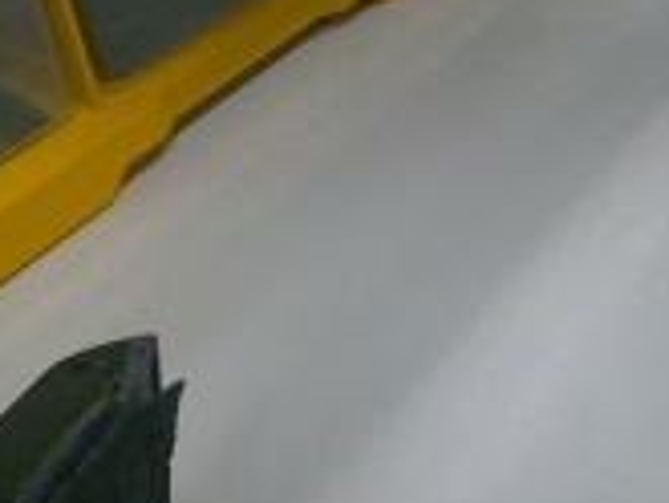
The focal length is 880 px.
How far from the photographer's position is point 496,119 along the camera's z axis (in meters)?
0.308

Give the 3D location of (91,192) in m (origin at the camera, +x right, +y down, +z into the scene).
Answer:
(-0.074, -0.017, 0.279)

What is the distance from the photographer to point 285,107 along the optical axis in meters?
0.318

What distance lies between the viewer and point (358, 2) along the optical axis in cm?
36.2

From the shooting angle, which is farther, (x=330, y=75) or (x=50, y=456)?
(x=330, y=75)

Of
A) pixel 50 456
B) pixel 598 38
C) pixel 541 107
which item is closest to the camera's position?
pixel 50 456

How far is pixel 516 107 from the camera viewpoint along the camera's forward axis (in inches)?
12.28

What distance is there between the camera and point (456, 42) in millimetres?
341

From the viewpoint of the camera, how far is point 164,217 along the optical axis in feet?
0.929

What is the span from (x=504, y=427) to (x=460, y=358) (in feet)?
0.081

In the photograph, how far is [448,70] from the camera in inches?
12.94

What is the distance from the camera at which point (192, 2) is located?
294 millimetres

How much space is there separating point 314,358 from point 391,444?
35 millimetres

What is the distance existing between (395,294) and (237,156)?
0.265 ft

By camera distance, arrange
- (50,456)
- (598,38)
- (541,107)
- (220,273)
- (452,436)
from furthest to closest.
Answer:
(598,38)
(541,107)
(220,273)
(452,436)
(50,456)

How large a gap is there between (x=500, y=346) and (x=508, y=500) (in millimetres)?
47

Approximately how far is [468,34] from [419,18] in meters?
0.021

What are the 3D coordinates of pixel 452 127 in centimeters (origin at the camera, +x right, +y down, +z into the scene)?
(4.1, -4.2, 30.5)

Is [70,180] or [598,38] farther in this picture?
[598,38]

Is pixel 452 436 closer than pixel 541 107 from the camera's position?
Yes

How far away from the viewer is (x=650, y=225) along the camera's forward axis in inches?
10.58

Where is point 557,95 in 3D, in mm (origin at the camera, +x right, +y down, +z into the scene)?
(80, -55, 316)

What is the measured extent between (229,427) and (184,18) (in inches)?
5.45
